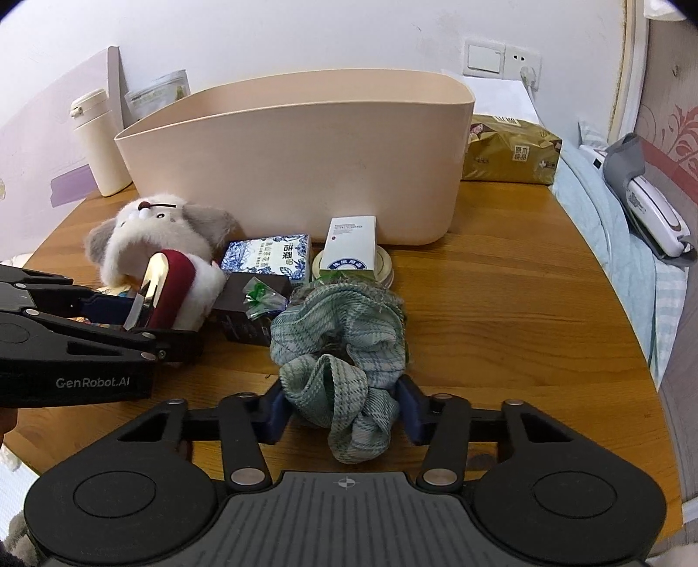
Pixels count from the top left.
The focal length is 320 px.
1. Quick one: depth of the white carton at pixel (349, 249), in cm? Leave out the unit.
19.6
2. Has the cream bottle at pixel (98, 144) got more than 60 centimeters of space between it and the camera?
nope
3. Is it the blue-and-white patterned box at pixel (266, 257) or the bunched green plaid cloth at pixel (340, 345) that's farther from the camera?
blue-and-white patterned box
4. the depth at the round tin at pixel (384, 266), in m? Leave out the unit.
0.209
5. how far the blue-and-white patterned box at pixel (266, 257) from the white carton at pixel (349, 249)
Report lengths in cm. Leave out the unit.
6.1
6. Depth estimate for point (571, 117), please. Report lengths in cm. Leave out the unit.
51.4
